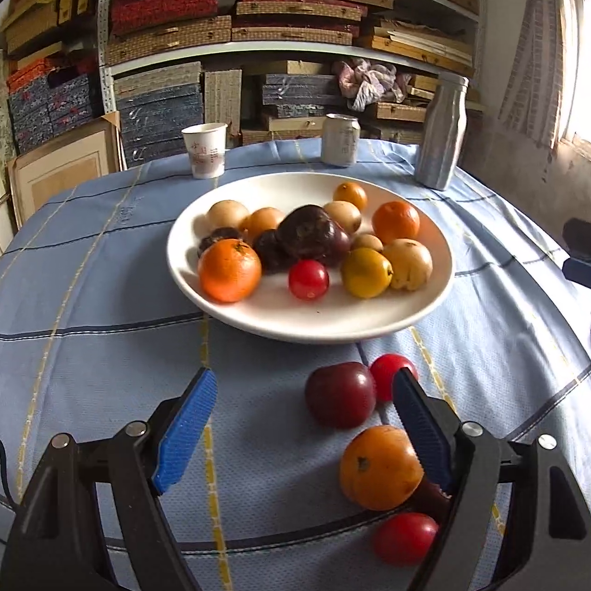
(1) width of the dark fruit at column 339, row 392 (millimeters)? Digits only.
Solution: 37
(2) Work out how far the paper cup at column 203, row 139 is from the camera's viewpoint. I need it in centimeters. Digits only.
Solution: 36.2
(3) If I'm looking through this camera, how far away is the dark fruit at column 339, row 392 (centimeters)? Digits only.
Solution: 13.9
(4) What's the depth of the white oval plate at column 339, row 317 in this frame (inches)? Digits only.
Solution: 8.1
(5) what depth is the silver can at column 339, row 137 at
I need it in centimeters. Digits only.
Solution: 41.8
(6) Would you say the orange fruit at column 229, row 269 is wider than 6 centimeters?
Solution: no
